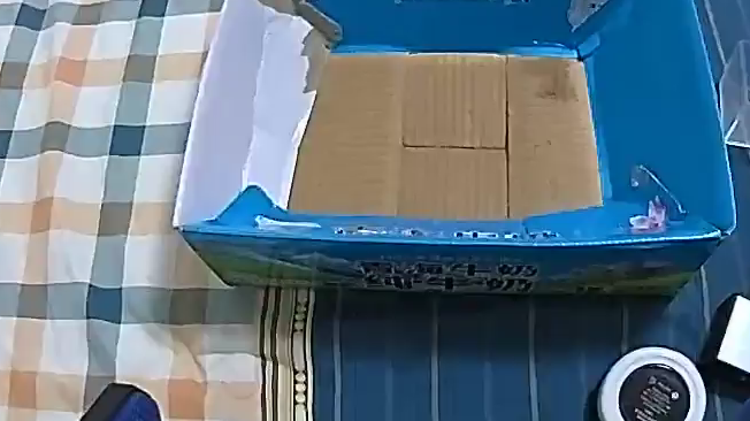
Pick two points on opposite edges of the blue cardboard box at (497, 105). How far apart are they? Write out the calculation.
Real span ~ 35.1 cm
Endpoints: (196, 101), (716, 109)
Span in the image = sqrt((716 - 196)**2 + (109 - 101)**2) = 520 px
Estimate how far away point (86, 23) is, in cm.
61.8
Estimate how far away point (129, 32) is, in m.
0.611
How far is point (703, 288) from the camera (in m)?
0.501
